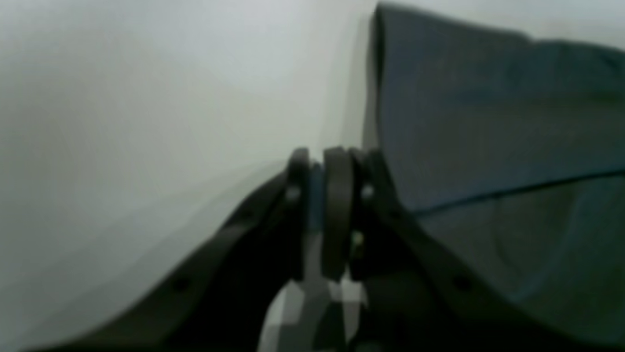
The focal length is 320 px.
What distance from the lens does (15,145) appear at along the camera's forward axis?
4.30 inches

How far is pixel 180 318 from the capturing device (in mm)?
55

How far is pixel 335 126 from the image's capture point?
127 mm

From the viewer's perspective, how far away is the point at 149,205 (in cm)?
11.9

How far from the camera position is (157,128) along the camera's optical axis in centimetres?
11.7

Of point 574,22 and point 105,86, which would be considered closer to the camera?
point 105,86

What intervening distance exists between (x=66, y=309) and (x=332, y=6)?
153 mm

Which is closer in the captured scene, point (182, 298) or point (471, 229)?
point (182, 298)

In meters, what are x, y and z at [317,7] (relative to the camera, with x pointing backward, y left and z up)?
(-0.126, -0.002, 0.066)

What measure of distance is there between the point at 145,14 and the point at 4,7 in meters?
0.04

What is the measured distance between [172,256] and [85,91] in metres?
0.07

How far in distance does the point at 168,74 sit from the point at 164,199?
1.78 inches

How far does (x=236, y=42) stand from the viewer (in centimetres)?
12.0

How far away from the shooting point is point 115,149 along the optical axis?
0.378ft

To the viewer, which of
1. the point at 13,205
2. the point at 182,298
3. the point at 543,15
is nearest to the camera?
the point at 182,298

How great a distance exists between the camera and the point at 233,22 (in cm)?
11.9

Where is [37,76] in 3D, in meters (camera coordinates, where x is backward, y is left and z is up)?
(-0.109, 0.092, 0.033)

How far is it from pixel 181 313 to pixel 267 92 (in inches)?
3.44

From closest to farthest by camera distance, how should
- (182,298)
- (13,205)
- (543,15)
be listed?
(182,298) → (13,205) → (543,15)

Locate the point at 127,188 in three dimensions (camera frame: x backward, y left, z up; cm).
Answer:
(-11.7, 6.7, -0.5)

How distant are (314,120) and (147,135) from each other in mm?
62

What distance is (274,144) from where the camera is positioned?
0.12 meters

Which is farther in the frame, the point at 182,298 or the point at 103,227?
the point at 103,227
